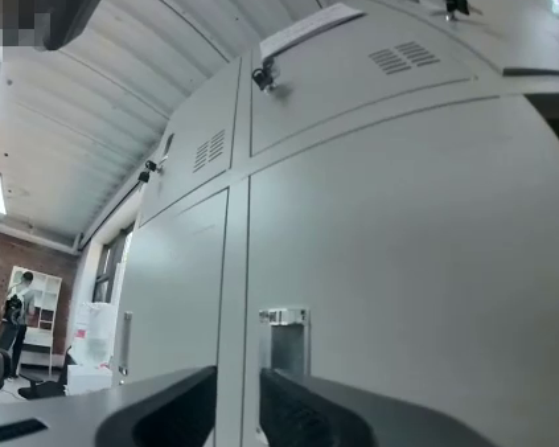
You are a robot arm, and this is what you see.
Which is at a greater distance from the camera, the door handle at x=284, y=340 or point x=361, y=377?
For the door handle at x=284, y=340 versus point x=361, y=377, the deeper object is the door handle at x=284, y=340.
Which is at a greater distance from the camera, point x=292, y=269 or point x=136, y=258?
For point x=292, y=269 versus point x=136, y=258, the deeper object is point x=136, y=258.
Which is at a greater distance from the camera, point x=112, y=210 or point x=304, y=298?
For point x=112, y=210 versus point x=304, y=298, the deeper object is point x=112, y=210.
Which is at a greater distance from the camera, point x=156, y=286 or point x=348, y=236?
For point x=156, y=286 versus point x=348, y=236, the deeper object is point x=156, y=286.
